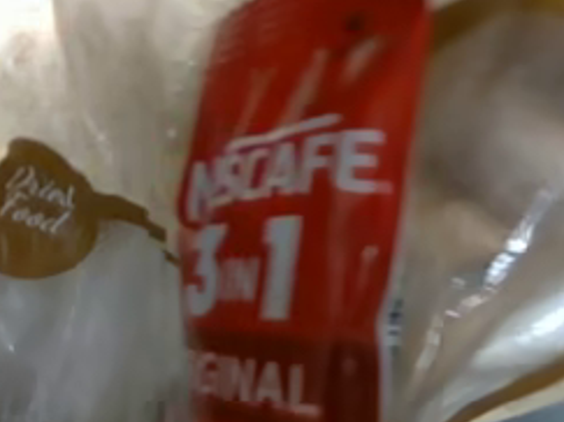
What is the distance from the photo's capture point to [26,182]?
12.0 centimetres

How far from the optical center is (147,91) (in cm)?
11.8

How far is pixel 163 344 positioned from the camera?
112 millimetres

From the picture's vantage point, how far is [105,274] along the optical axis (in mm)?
115

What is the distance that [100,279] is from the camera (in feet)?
0.379

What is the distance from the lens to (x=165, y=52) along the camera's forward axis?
0.386 ft
